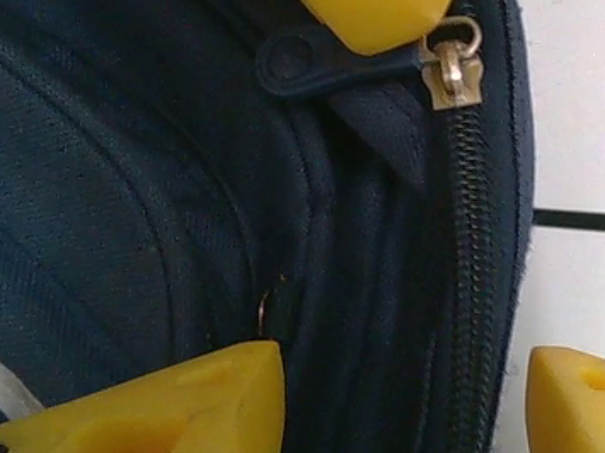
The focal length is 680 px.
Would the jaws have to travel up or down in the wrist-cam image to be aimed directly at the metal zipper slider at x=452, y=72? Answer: Up, in the camera frame.
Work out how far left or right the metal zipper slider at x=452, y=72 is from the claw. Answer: Looks like 0.8cm right.
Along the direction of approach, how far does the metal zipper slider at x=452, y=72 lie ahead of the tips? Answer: That'd be 3.2cm.
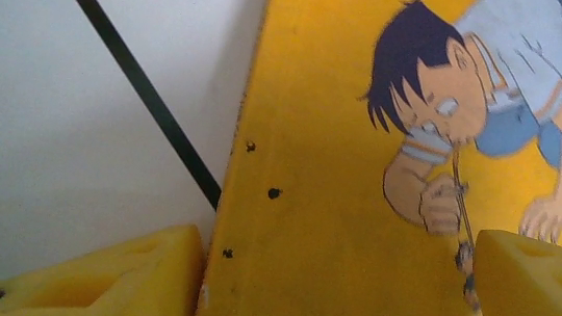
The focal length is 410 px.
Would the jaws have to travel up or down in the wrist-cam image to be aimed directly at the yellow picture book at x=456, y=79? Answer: Up, in the camera frame.
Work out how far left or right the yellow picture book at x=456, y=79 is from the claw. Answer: Looks like 3.0cm right.
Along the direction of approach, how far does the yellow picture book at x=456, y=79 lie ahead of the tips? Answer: That'd be 2.7cm.
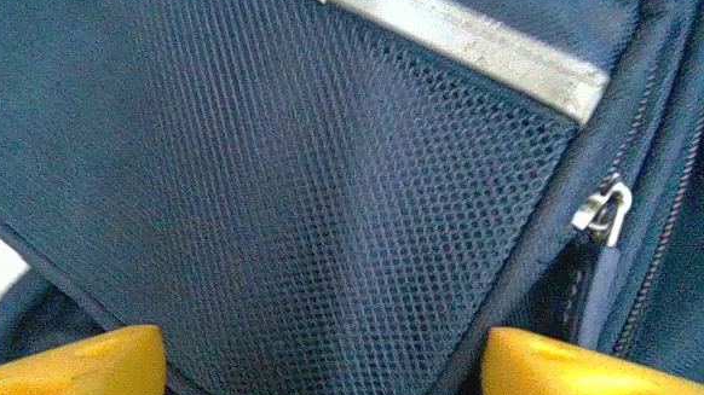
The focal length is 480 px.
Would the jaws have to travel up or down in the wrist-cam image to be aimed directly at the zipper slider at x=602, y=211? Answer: Up, in the camera frame.
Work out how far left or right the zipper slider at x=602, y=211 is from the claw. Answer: Looks like 5.9cm right.
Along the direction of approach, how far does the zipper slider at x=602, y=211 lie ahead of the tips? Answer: That'd be 1.8cm.
